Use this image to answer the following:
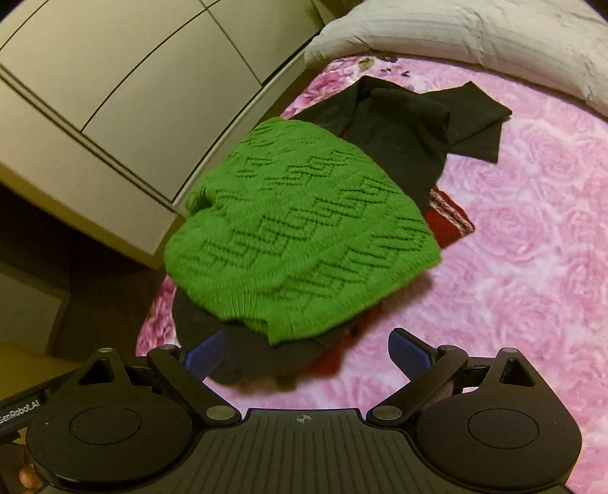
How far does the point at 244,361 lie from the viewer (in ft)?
0.964

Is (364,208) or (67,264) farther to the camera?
(67,264)

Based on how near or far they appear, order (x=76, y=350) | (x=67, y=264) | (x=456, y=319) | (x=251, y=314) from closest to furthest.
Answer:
(x=251, y=314) → (x=456, y=319) → (x=76, y=350) → (x=67, y=264)

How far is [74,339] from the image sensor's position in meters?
1.560

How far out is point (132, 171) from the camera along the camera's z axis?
1075 mm

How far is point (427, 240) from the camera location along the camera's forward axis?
1.002ft

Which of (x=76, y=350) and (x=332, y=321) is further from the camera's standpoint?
(x=76, y=350)

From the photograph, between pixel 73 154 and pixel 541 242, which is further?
pixel 73 154

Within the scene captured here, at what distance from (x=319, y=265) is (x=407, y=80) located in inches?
20.40

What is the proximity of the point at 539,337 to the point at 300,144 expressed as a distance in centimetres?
44.5

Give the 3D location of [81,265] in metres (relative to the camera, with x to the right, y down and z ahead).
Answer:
(-1.867, 0.021, 1.838)

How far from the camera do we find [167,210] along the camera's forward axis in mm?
1317

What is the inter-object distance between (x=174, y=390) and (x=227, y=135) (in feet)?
5.171

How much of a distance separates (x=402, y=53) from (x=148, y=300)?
1535mm

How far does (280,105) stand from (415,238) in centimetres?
153.8

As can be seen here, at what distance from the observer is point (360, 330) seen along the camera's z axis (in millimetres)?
374

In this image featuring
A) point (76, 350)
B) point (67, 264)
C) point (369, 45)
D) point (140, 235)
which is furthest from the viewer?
point (67, 264)

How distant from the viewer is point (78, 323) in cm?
159.5

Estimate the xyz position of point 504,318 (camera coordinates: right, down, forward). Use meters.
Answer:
(0.265, 0.074, 0.306)

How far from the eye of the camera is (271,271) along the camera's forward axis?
0.969ft

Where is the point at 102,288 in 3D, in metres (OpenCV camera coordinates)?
(-1.389, 0.173, 1.581)

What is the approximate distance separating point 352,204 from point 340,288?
10.8 cm

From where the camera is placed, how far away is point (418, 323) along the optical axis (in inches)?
13.78
